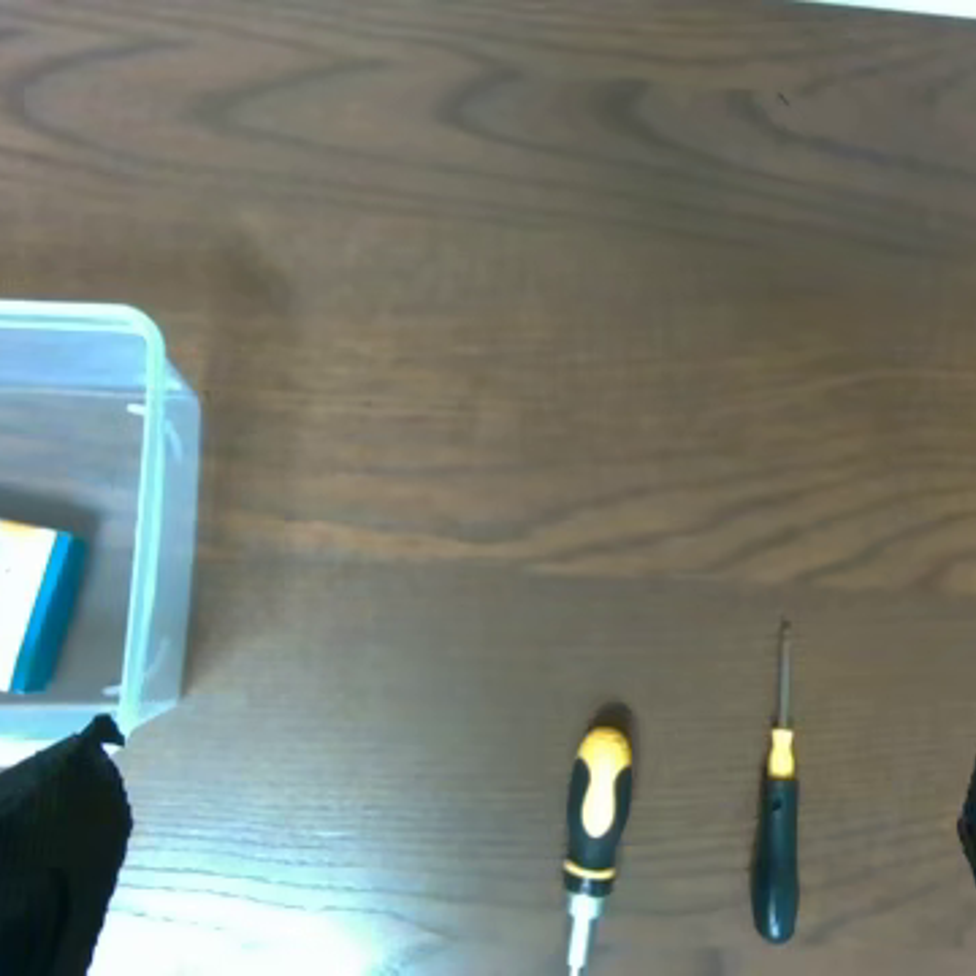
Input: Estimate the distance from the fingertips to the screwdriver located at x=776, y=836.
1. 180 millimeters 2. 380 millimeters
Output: 2. 380 millimeters
